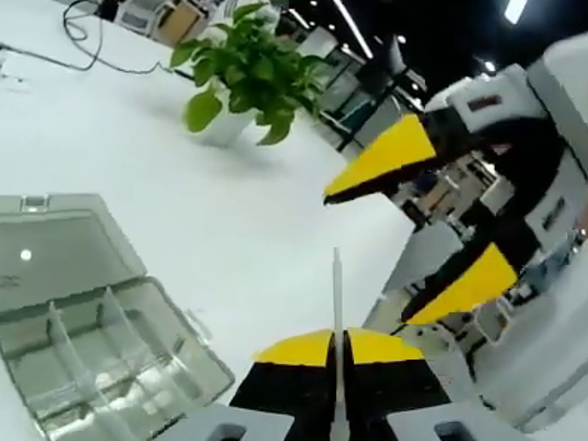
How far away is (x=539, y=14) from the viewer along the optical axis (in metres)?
1.817

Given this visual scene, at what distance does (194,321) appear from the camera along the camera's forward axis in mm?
257

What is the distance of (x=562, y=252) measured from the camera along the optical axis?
2023mm

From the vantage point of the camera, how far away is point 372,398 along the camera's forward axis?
0.066m

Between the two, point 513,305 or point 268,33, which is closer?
point 268,33

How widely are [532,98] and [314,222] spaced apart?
630mm

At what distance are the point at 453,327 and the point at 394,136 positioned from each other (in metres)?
3.069

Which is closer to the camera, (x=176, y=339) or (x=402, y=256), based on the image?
(x=176, y=339)

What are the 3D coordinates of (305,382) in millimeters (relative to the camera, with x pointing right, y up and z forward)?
(2, -44, 77)

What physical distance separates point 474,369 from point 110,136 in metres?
2.833

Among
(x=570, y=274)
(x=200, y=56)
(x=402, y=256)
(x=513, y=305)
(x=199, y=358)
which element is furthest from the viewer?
(x=513, y=305)

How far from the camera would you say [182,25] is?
375.7 cm

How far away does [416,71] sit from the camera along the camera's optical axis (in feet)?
16.165

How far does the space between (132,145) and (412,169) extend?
1.580 ft

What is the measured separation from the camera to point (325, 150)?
5.097ft

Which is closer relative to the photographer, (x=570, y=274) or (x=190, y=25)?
(x=570, y=274)

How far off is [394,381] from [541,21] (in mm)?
3603

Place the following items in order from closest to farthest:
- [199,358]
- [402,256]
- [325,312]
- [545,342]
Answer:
[199,358], [325,312], [402,256], [545,342]

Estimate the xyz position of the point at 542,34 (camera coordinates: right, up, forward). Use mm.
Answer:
(2530, 1906, 2022)

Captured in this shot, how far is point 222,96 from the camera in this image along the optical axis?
59.7cm

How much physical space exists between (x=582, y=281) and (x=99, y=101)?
2833mm

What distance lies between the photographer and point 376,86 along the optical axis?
1.918 metres

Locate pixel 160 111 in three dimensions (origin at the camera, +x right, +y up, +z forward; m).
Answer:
(-0.305, 0.233, 0.624)
